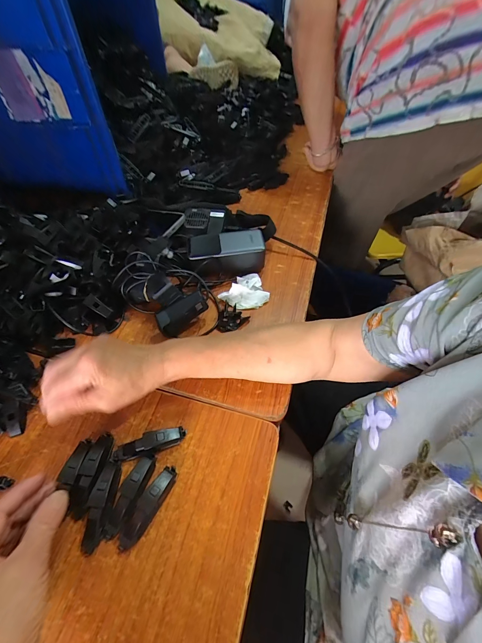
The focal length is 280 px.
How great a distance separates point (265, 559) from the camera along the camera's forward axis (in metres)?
0.37

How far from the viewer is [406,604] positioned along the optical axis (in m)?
0.19

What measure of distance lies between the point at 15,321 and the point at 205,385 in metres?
0.27

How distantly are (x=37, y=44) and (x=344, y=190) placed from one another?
24.78 inches

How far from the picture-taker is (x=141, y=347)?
1.109ft

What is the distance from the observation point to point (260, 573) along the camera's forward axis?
1.169 feet

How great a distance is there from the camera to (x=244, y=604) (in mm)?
258

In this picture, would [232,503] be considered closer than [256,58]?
Yes

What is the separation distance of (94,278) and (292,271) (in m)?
0.33

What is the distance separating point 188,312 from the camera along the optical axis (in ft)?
1.32

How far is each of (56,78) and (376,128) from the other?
579mm

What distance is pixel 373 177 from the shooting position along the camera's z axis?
23.33 inches

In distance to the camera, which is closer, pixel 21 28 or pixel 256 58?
pixel 21 28

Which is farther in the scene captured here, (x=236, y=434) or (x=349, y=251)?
(x=349, y=251)

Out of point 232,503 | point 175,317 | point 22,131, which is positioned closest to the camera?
point 232,503

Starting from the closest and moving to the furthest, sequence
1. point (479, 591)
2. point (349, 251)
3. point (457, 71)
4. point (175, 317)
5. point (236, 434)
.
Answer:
point (479, 591) → point (236, 434) → point (175, 317) → point (457, 71) → point (349, 251)

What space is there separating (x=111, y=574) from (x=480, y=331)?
37.7 centimetres

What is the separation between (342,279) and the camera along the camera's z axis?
94.1cm

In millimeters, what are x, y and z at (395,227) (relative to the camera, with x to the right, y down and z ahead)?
(618, -376, 1134)

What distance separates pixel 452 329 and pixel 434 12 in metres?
0.62

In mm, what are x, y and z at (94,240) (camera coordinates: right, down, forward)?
(-234, -129, 455)

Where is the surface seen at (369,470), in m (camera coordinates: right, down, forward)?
(0.121, 0.140, 0.267)

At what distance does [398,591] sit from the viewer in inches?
7.67
